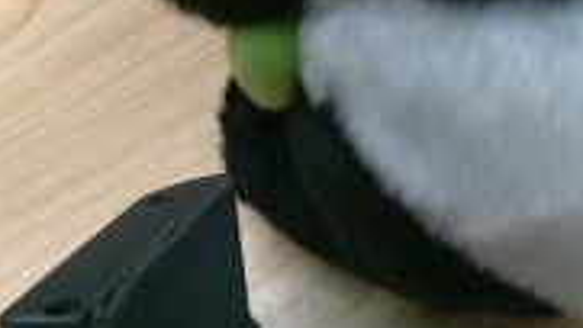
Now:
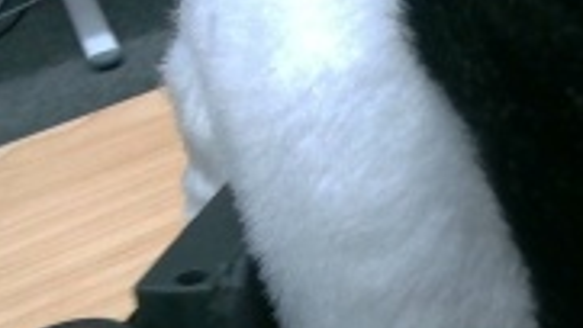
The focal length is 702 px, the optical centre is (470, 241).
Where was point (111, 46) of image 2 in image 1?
out of view
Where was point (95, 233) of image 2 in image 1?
out of view
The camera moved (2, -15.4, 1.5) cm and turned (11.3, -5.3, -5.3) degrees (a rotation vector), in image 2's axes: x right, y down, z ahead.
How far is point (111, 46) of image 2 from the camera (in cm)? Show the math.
In image 1: out of view, so can't triangulate
Depth ≈ 149.9 cm
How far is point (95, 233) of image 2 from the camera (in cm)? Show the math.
In image 1: out of view, so can't triangulate
Depth ≈ 31.3 cm
